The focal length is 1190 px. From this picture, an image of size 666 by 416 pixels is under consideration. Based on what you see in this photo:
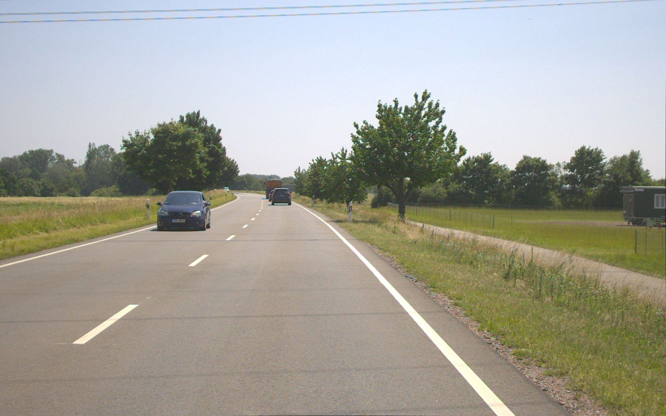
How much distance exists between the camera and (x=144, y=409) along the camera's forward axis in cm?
820

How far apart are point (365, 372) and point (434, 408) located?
172 centimetres

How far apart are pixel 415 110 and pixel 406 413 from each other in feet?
165

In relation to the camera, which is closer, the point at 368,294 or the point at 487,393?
the point at 487,393

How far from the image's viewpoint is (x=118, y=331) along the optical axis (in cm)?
1262

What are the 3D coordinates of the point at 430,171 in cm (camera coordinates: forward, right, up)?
(5716, 480, 155)

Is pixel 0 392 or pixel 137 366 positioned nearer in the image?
pixel 0 392

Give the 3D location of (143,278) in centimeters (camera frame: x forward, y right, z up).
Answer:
(1967, -310, -123)

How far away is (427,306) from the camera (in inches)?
610

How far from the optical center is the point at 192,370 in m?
10.1

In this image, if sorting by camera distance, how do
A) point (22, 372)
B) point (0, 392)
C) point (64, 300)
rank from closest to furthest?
point (0, 392), point (22, 372), point (64, 300)

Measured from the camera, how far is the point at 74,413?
808cm

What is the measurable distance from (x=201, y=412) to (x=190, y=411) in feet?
0.48

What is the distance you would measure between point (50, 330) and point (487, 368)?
5.04 m

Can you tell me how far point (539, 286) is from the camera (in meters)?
19.7

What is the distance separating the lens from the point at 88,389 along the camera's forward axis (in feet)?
29.7

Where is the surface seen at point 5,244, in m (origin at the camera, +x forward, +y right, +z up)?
(27.40, -7.51, -0.94)

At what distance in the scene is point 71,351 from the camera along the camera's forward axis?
11.1 metres

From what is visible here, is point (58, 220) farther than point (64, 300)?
Yes

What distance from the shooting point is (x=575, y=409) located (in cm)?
847

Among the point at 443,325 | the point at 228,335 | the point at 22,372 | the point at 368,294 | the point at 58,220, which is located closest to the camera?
the point at 22,372

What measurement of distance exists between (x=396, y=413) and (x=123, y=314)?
269 inches

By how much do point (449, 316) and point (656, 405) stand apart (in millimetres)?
5537
